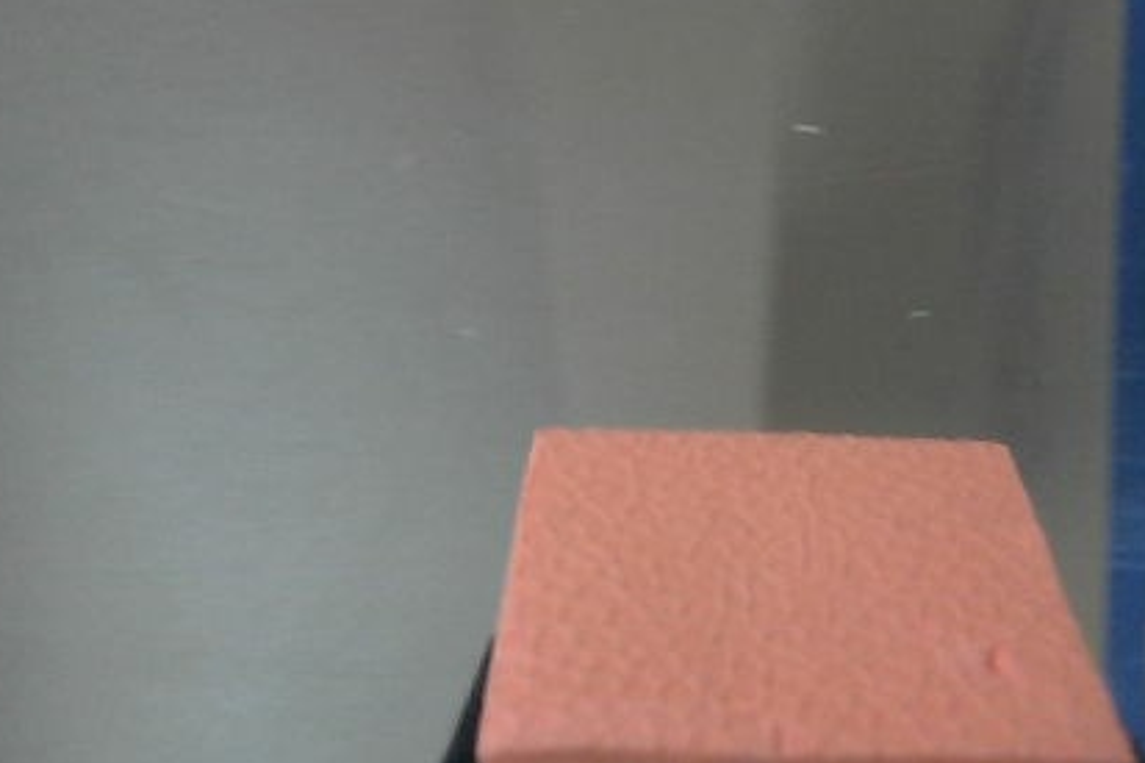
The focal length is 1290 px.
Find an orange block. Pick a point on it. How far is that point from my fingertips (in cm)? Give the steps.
Where the fingertips would meet: at (770, 699), depth ≈ 16.0 cm
Orange block: at (794, 667), depth ≈ 12.4 cm
Forward = object depth − fingertip depth = 12.4 − 16.0 = -3.6 cm
Right of the fingertips ≈ 0.0 cm
Down from the fingertips ≈ -1.6 cm
Distance = √(forward² + right² + down²) = √((-3.6)² + 0.0² + (-1.6)²) = 3.9 cm
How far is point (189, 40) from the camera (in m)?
0.23
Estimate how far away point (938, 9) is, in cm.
22.1
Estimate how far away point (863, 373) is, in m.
0.23
